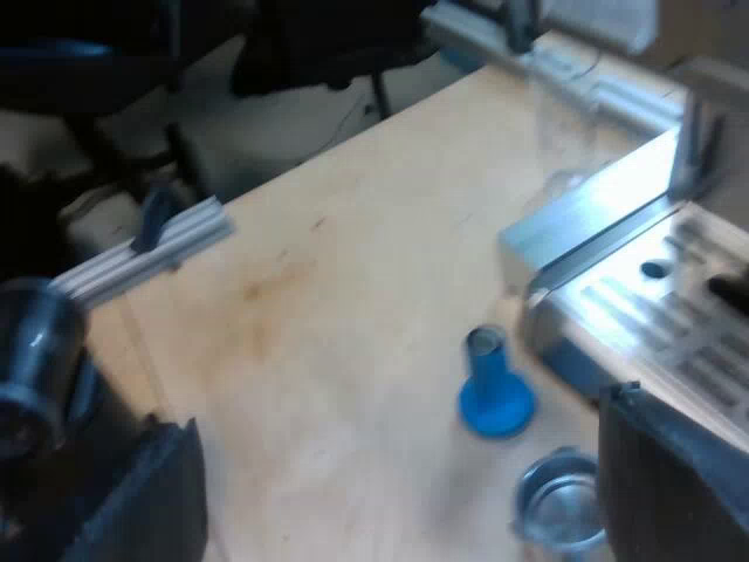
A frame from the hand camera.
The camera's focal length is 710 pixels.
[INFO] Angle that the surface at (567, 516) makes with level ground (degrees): 1
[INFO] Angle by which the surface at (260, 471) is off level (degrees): 0
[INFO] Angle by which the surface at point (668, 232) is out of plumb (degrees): 89
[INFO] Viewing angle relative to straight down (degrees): 47
